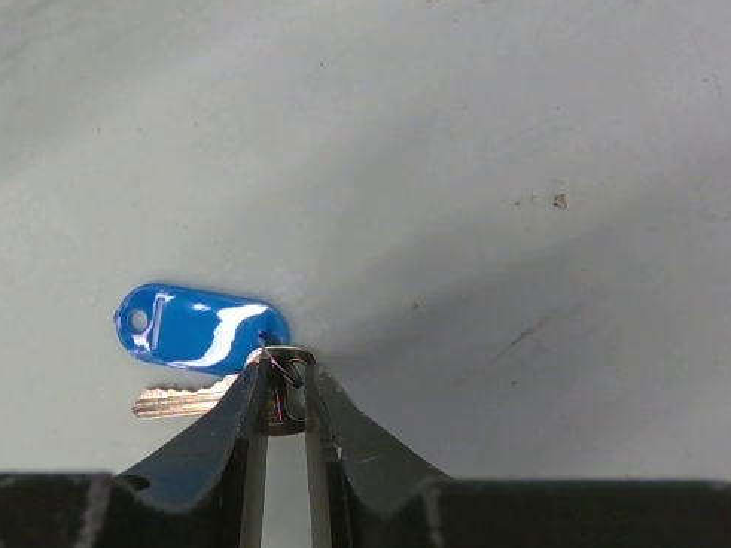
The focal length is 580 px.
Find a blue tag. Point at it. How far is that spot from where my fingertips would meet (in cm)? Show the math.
Where the fingertips would meet: at (284, 376), depth ≈ 14.9 cm
Blue tag: at (179, 328), depth ≈ 16.2 cm
Ahead = object depth - fingertip depth = 16.2 - 14.9 = 1.3 cm
Right of the fingertips ≈ -2.9 cm
Down from the fingertips ≈ -1.2 cm
Distance = √(ahead² + right² + down²) = √(1.3² + (-2.9)² + (-1.2)²) = 3.4 cm
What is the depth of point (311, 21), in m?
0.17
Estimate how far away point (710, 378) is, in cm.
15.5
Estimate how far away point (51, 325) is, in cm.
17.1
